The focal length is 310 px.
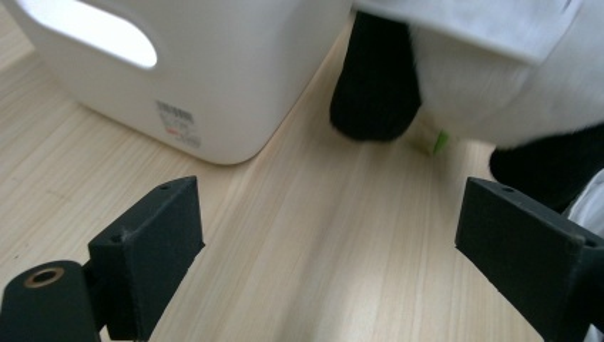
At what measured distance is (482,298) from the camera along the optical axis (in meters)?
0.202

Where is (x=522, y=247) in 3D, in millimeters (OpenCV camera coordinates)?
(53, 18, 74)

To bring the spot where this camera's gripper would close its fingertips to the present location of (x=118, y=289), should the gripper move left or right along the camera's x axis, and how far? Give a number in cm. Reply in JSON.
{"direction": "left", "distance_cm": 4.7}

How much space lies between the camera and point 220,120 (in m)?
0.178

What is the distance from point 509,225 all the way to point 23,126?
1.008 feet

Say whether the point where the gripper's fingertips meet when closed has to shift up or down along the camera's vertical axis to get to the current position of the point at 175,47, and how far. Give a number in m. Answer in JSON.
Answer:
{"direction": "up", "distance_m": 0.064}

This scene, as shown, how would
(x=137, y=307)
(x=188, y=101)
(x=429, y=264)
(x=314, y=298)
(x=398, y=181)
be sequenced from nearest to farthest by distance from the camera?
(x=137, y=307)
(x=188, y=101)
(x=314, y=298)
(x=429, y=264)
(x=398, y=181)

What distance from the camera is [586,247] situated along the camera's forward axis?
2.39 inches

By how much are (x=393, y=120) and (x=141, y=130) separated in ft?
0.569

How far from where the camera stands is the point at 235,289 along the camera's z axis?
18.7 centimetres

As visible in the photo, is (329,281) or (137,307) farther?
(329,281)

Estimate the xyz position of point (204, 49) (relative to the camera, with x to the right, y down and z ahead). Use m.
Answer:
(-0.044, -0.055, 0.139)

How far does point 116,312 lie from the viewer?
0.210 feet

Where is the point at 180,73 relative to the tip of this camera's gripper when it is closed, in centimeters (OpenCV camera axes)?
(-7.0, -5.6, 3.9)

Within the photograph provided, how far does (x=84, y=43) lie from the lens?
16.8 cm

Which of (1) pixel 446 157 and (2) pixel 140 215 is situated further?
(1) pixel 446 157

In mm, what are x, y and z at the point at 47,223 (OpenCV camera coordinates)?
(-162, 33, 195)

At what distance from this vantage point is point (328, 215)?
22.1cm

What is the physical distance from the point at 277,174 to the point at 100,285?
176 millimetres

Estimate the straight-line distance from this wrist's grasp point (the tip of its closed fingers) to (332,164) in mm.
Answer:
134

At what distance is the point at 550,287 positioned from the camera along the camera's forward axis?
0.067 metres

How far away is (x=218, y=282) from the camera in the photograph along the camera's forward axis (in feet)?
0.617

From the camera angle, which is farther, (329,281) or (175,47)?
(329,281)

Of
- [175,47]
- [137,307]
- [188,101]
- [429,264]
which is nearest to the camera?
[137,307]

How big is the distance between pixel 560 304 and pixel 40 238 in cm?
24.9

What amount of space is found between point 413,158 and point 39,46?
27.6 centimetres

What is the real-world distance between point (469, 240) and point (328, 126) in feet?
0.611
